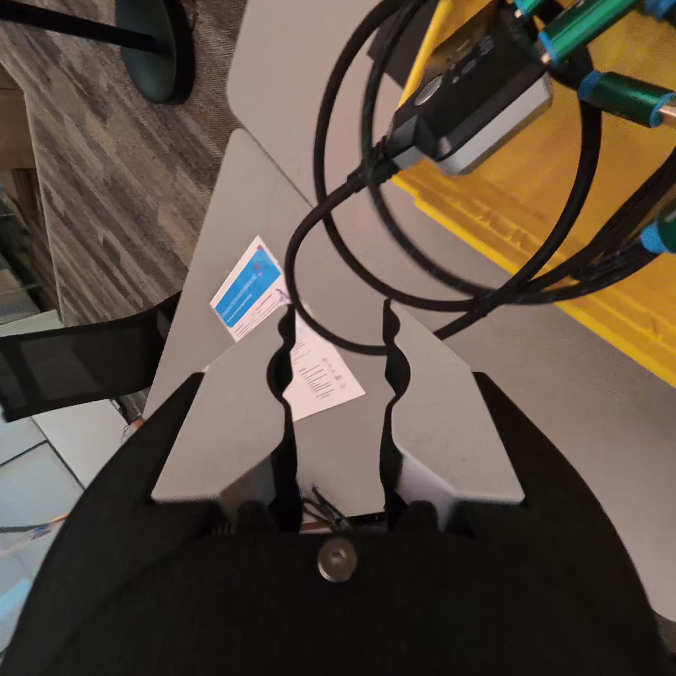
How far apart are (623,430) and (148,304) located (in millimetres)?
2678

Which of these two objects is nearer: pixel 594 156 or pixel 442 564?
pixel 442 564

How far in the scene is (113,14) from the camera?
1.338 m

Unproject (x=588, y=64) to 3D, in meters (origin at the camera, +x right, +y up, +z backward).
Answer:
(0.106, 0.117, -0.136)

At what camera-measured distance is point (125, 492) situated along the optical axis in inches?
2.46

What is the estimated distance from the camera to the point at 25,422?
3640 mm

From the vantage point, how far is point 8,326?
363.5 centimetres

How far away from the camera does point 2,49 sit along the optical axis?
198.4 cm

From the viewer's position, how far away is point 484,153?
0.380ft

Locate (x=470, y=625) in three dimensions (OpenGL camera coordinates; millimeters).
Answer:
(18, -38, -42)

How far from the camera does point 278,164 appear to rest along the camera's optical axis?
1.220 feet

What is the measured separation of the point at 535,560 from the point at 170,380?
997 mm

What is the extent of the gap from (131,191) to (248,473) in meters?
2.295

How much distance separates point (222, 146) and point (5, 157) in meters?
2.137

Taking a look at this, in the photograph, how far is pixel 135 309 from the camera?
8.298 feet

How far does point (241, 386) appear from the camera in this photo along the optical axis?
3.45 inches

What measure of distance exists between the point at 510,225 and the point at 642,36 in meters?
0.118

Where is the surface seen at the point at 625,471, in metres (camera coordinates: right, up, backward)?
(0.267, -0.124, -0.295)

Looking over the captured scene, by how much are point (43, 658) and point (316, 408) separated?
0.525m
